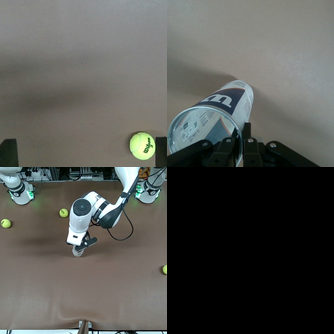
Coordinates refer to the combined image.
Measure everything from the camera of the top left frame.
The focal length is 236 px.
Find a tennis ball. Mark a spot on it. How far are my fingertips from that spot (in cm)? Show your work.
Where the fingertips would meet: at (86, 141), depth ≈ 16.4 cm
Tennis ball: at (142, 145), depth ≈ 60.3 cm
Ahead = object depth − fingertip depth = 60.3 − 16.4 = 43.9 cm
Right of the fingertips ≈ 11.6 cm
Down from the fingertips ≈ 17.2 cm
Total distance = √(ahead² + right² + down²) = √(43.9² + 11.6² + 17.2²) = 48.6 cm
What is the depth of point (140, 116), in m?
0.650
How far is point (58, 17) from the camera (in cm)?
61.2
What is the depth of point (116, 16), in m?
0.609
